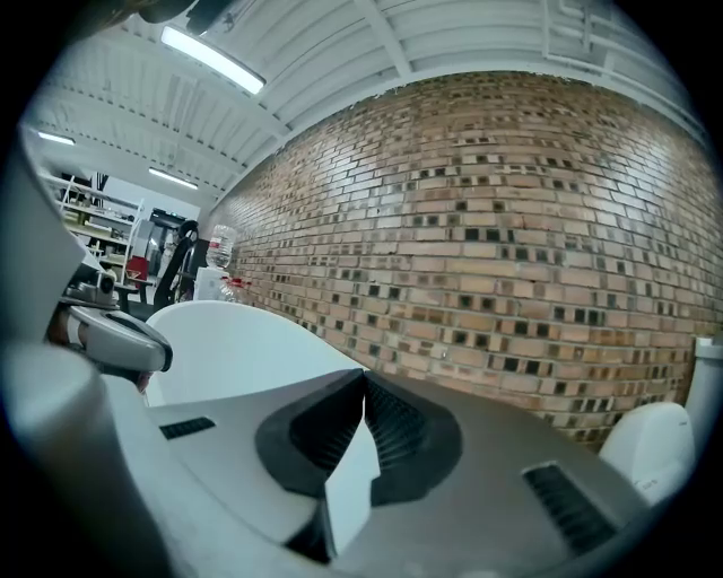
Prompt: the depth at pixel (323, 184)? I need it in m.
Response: It's 1.007 m away.

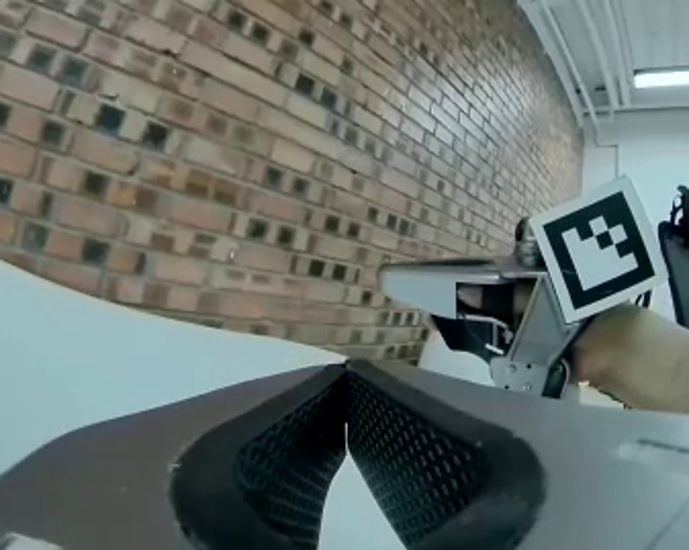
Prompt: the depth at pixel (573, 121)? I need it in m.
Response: It's 2.200 m away.

